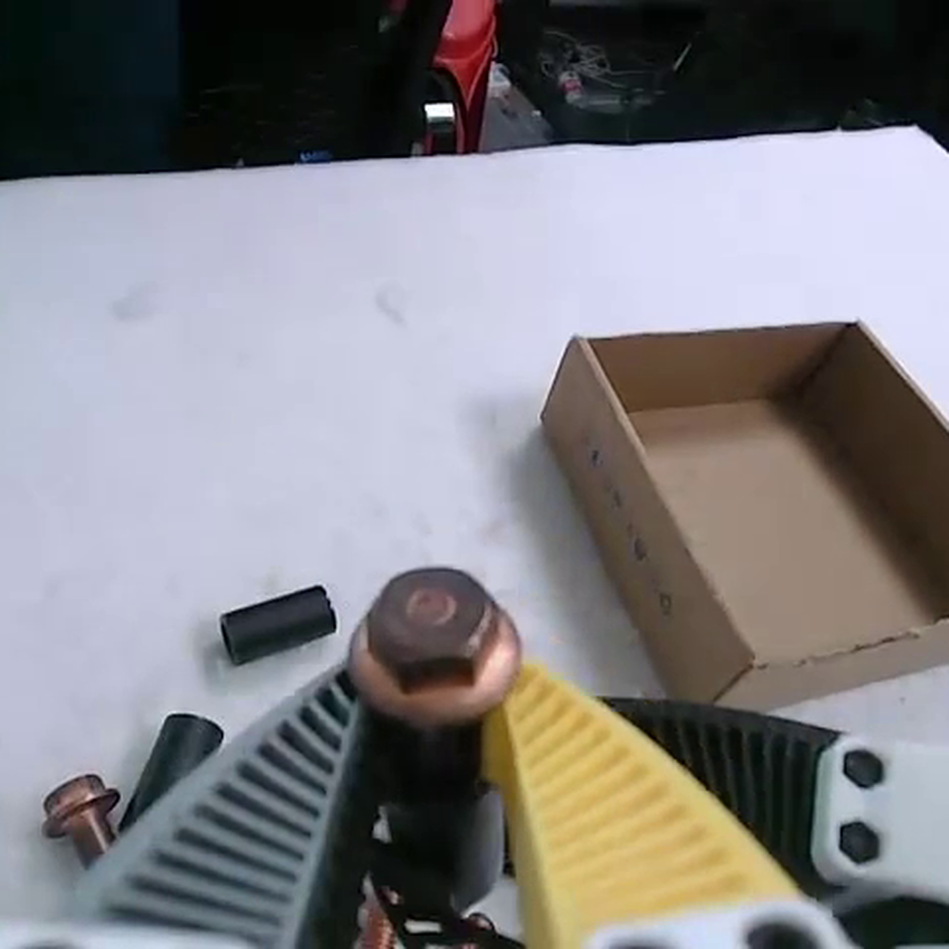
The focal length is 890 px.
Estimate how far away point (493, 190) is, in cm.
57.9
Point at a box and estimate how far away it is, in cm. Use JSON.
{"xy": [807, 538], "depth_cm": 42.5}
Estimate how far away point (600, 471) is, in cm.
38.1
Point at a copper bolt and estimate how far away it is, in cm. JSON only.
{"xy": [433, 657], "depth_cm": 10.7}
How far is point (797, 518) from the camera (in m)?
0.433
